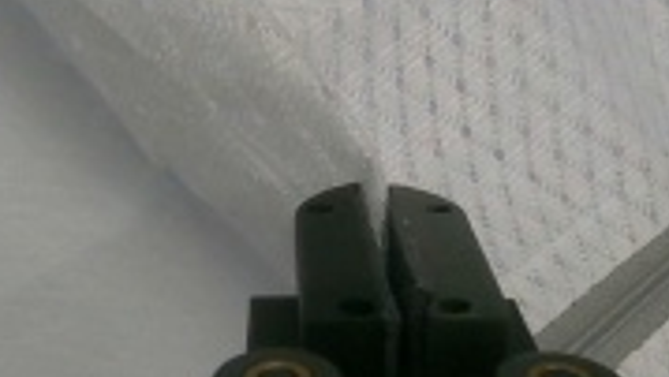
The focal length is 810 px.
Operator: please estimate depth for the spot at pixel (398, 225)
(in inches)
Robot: About 4 in.
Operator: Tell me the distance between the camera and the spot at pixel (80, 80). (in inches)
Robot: Depth: 5 in.
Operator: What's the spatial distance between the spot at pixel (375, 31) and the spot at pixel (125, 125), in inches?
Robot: Close to 2 in.
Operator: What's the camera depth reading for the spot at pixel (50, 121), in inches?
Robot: 5 in.
